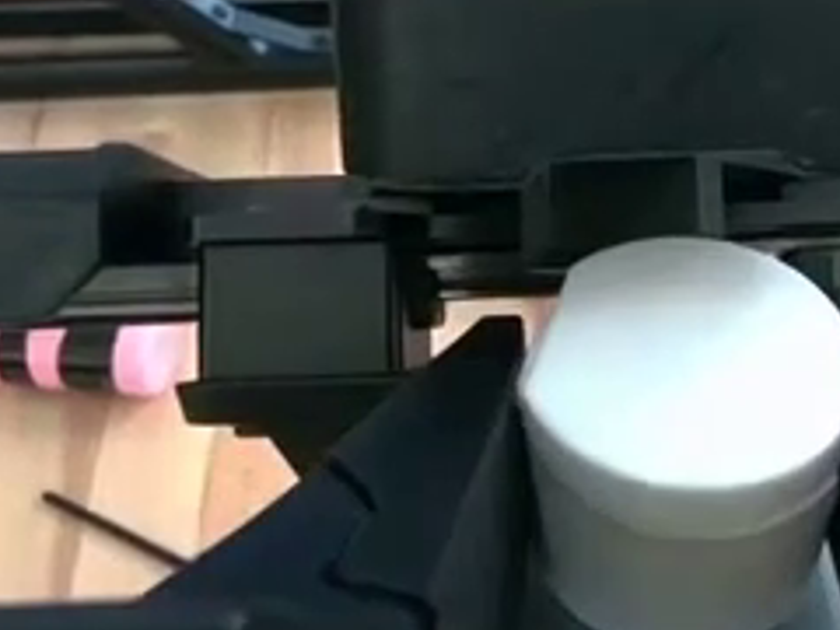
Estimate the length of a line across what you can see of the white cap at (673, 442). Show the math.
Physical size ≈ 2.3 cm
Edge pixels: (524, 405), (836, 483)
Apparent size = √((836 − 524)² + (483 − 405)²) = 322 px
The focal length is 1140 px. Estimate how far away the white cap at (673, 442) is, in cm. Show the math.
Distance = focal length × physical size ÷ apparent size = 1140 × 2.3 ÷ 322 = 8.1 cm
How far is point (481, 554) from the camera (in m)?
0.07
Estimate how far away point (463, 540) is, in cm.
6.8
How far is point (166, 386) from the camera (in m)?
0.48
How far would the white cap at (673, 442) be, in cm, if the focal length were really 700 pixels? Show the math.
Distance = focal length × physical size ÷ apparent size = 700 × 2.3 ÷ 322 = 5.0 cm
